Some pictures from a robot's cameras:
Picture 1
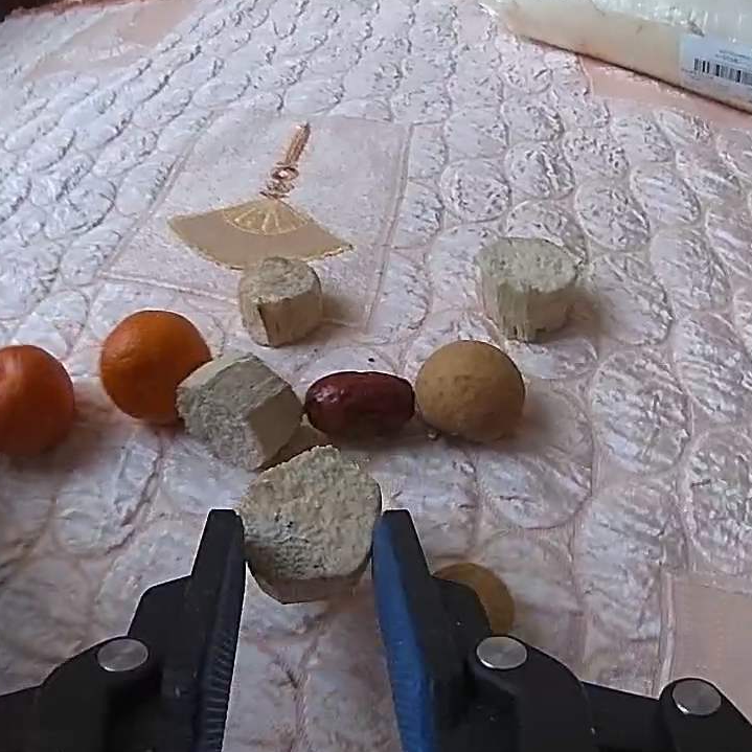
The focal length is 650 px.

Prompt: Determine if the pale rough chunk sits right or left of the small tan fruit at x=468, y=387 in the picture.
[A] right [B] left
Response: [B] left

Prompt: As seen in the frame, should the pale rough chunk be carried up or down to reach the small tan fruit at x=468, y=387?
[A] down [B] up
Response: [B] up

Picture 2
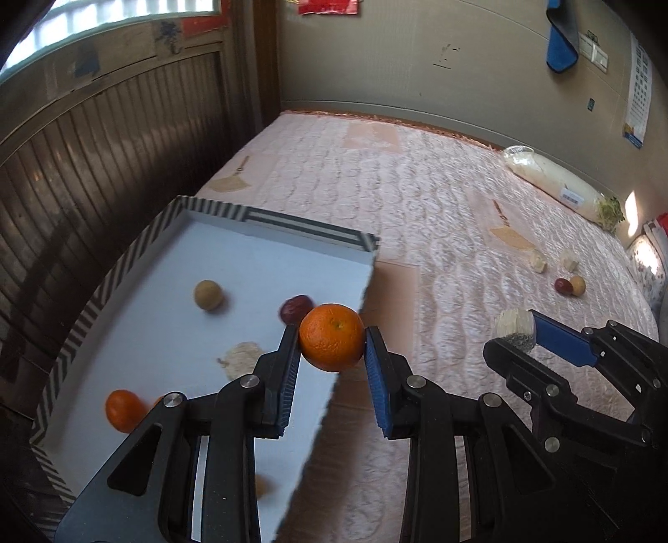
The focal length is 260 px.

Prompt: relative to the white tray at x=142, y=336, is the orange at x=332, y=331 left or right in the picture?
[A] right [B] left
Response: [A] right

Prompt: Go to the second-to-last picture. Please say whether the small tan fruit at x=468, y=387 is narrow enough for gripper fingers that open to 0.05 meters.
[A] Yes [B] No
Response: [A] Yes

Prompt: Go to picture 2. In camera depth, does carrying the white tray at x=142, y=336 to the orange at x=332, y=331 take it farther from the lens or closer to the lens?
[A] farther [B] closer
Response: [B] closer

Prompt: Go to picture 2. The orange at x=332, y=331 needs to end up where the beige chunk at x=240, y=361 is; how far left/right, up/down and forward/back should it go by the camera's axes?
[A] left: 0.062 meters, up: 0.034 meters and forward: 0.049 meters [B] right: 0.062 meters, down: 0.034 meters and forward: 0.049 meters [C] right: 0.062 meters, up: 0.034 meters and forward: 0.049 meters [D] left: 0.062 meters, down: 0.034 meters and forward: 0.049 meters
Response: [D] left: 0.062 meters, down: 0.034 meters and forward: 0.049 meters

